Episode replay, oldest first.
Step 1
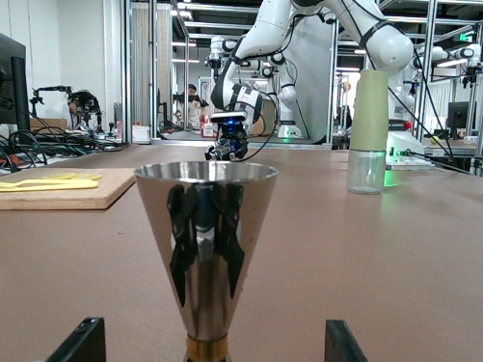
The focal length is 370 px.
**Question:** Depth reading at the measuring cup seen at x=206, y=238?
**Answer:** 0.112 m

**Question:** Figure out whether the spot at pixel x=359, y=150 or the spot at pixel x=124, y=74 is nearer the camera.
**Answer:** The spot at pixel x=359, y=150

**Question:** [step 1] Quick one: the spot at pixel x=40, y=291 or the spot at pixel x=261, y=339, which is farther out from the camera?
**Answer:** The spot at pixel x=40, y=291

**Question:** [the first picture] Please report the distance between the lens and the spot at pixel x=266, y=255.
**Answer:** 0.377 m

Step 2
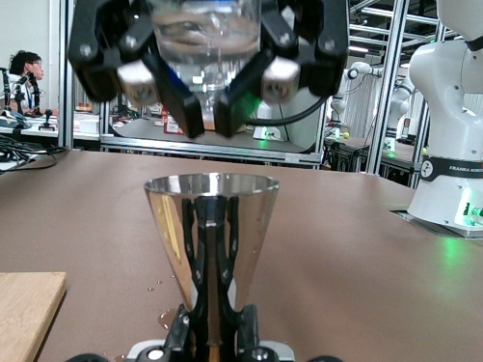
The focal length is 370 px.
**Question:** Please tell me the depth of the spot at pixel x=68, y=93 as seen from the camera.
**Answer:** 1.287 m

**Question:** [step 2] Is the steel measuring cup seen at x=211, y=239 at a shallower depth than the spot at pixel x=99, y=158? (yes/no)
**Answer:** Yes

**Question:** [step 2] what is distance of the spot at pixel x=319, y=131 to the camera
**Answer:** 2.064 m

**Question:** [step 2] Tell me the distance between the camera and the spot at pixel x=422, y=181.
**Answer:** 0.835 m

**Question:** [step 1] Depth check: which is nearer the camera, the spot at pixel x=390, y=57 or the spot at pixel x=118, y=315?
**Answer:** The spot at pixel x=118, y=315

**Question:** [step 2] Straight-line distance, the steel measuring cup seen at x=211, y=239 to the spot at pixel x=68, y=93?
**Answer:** 1.350 m

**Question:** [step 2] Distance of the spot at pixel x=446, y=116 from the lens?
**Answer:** 0.767 m

